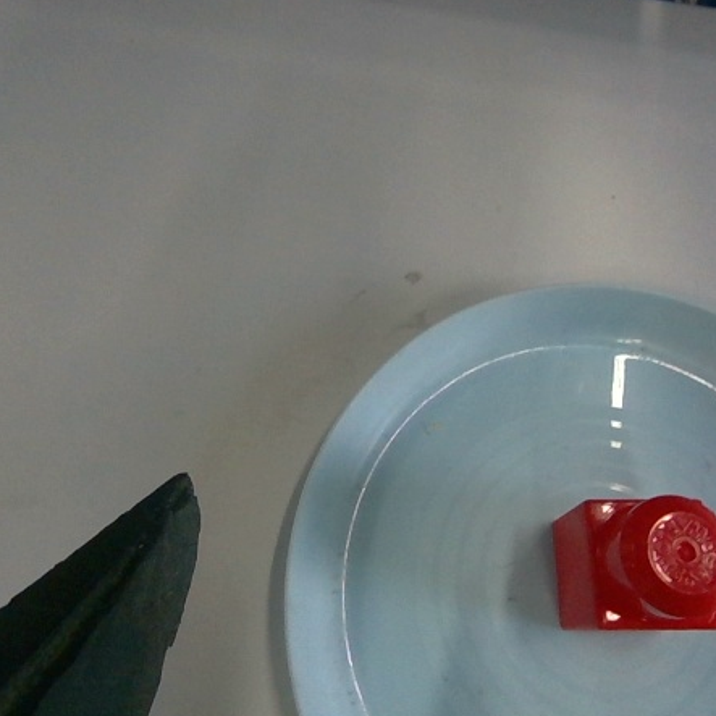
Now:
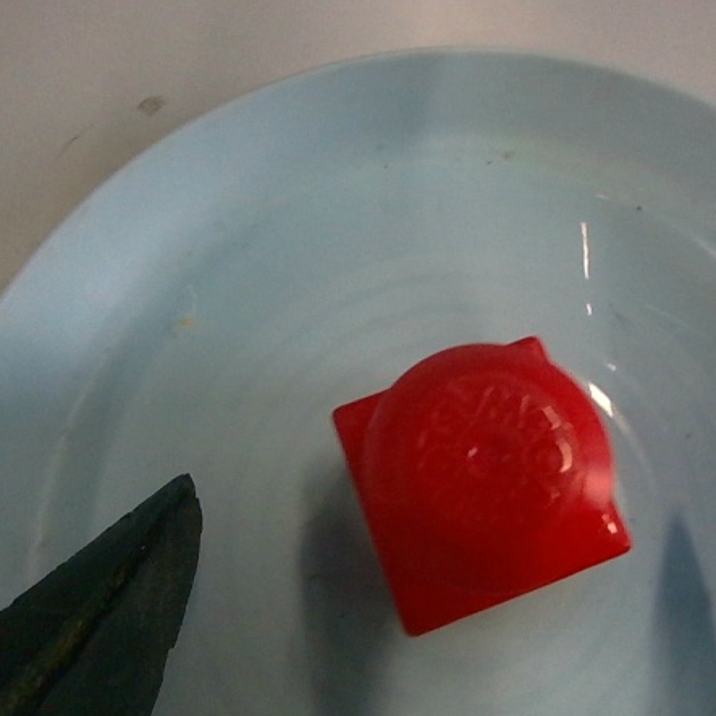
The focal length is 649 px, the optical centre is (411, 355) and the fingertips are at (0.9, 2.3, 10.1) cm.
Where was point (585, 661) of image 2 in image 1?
[675, 675]
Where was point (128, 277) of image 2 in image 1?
[408, 394]
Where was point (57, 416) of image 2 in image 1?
[361, 477]
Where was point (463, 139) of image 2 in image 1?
[617, 337]
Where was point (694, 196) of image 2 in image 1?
out of view
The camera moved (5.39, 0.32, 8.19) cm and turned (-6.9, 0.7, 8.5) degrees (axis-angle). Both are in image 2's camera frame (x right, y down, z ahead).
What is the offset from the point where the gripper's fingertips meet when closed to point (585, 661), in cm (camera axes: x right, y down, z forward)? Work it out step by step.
In image 1: (675, 675)
Lens distortion: small
Without the rotation = (675, 675) rotated by (6.9, -0.7, -8.5) degrees = (690, 543)
Parallax in y = 543 - 661 = -118 px
Pixels from centre = 543 - 355 = 188 px
Depth = (focal length * move down - pixels from centre * move ahead) / parallax = (649 * 0.32 - 188 * 8.19) / (-118) = (207.68 - 1539.72) / (-118) = -1332.04 / (-118) = 11.3 cm
Right of the camera = (x - centre x) * depth / focal length = (585 - 411) * 11.3 / 649 = 3.0 cm
Down from the camera = (y - centre y) * depth / focal length = (661 - 355) * 11.3 / 649 = 5.3 cm
From the fingertips = (right, down, depth) - fingertips = (3.0, 5.3, 11.3) - (0.9, 2.3, 10.1) = (2.1, 3.0, 1.2) cm
Is that point where the fingertips would close? no
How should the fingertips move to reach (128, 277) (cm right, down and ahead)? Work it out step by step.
In image 1: (408, 394)
Lens distortion: small
Without the rotation = (408, 394) rotated by (6.9, -0.7, -8.5) degrees = (400, 317)
Parallax in x = 400 - 128 = 272 px
Pixels from centre = 400 - 411 = -11 px
Depth = (focal length * move right - pixels from centre * move ahead) / parallax = (649 * 5.39 - (-11) * 8.19) / 272 = (3498.11 - (-90.09)) / 272 = 3588.2 / 272 = 13.2 cm
Right of the camera = (x - centre x) * depth / focal length = (128 - 411) * 13.2 / 649 = -5.8 cm
Down from the camera = (y - centre y) * depth / focal length = (277 - 355) * 13.2 / 649 = -1.6 cm
From the fingertips = (right, down, depth) - fingertips = (-5.8, -1.6, 13.2) - (0.9, 2.3, 10.1) = (-6.7, -3.9, 3.1) cm
Is that point where the fingertips would close? no
